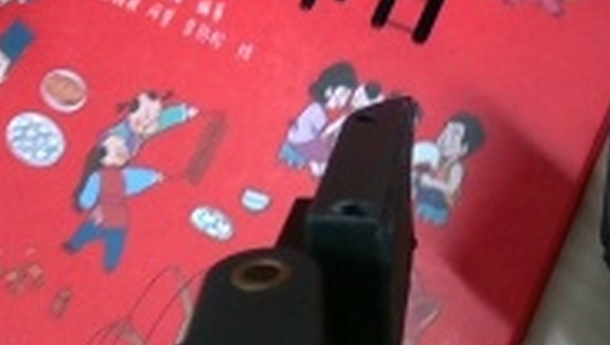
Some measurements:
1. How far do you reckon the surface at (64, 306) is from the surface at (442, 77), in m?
~0.090 m
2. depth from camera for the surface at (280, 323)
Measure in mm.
~64 mm
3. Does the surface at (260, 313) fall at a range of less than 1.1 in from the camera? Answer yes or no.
no
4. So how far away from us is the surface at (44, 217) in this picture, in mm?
~166 mm
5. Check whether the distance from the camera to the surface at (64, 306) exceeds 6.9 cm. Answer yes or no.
yes
